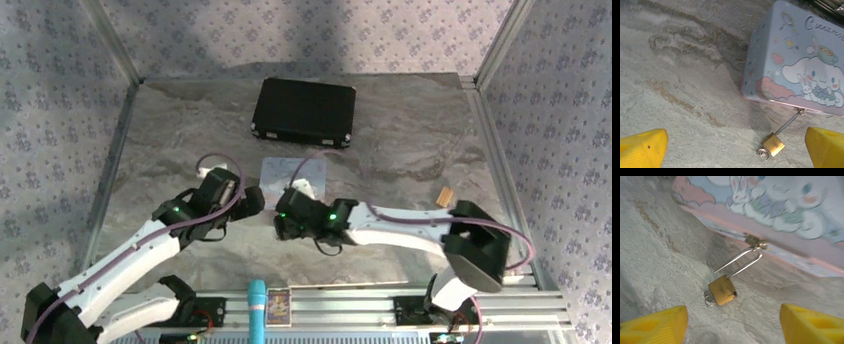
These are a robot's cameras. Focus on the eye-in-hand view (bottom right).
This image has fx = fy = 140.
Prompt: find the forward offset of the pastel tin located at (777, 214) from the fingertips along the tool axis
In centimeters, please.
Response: 3.6

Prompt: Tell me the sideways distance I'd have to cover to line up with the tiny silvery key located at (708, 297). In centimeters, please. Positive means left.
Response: 3.1

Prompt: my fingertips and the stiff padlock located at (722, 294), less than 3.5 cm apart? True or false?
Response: false

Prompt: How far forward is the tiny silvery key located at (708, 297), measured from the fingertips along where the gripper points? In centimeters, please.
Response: 6.8

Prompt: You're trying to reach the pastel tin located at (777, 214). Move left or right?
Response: right

